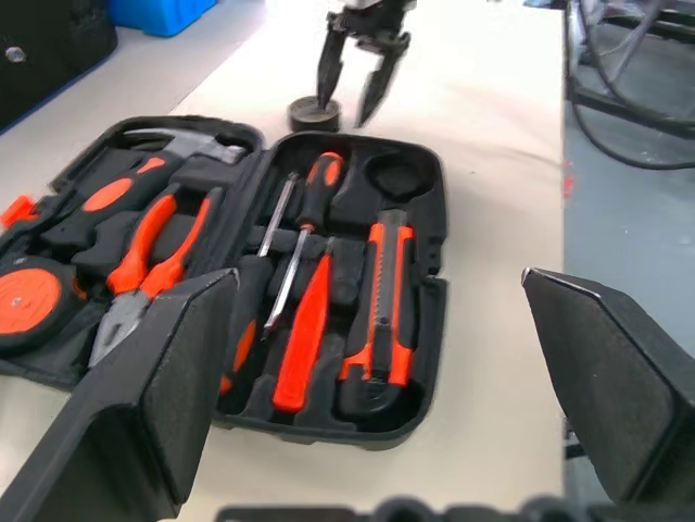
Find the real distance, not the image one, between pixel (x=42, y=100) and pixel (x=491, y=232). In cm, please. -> 47.1 centimeters
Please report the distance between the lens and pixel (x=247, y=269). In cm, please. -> 26.9 centimeters
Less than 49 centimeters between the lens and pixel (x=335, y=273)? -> yes
